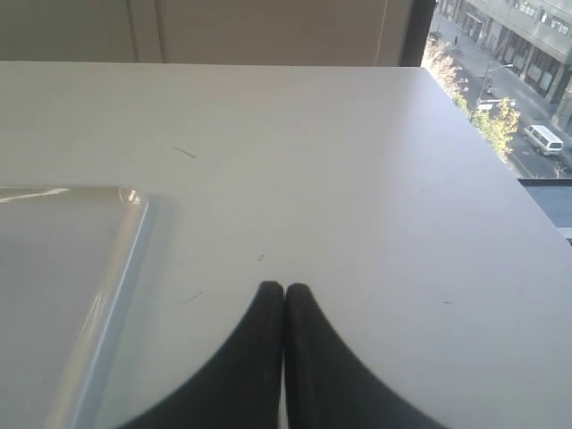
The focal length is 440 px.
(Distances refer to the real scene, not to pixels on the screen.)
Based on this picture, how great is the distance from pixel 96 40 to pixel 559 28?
2210mm

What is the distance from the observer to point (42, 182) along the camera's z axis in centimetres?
43.1

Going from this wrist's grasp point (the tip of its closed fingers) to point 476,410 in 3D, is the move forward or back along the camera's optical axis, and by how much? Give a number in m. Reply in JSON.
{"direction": "forward", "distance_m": 0.131}

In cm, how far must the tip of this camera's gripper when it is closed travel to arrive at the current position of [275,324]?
2.8

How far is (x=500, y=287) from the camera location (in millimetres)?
328

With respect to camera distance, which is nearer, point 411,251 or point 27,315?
point 27,315

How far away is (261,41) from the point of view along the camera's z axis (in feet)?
3.443

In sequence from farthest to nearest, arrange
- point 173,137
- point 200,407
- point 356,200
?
point 173,137
point 356,200
point 200,407

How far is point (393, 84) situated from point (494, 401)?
1.565 ft

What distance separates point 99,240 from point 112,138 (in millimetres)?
180

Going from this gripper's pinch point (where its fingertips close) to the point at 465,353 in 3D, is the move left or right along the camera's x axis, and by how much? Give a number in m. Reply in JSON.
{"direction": "right", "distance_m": 0.115}

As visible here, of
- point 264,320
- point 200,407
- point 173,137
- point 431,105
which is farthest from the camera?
point 431,105

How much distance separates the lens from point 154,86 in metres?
0.622

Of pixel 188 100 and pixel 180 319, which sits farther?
pixel 188 100

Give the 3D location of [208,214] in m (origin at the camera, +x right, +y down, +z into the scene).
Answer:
(-0.069, 0.016, 0.395)

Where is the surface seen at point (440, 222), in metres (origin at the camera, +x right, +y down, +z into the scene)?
(0.136, 0.023, 0.388)

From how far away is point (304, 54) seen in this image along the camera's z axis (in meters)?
1.073

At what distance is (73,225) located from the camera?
14.75 inches

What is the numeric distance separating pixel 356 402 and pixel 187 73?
65.0 centimetres

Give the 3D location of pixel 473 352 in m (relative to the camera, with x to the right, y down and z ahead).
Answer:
(0.120, 0.099, 0.283)

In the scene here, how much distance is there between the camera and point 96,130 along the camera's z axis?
516 mm

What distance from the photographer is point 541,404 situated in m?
0.255

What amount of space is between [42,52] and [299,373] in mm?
1193

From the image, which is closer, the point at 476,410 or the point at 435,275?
the point at 476,410

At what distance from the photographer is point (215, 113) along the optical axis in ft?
1.835

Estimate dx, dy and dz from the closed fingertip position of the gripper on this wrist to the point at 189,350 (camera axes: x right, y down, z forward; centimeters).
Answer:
(-6.1, 6.6, 16.2)

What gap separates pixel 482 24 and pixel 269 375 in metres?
2.829
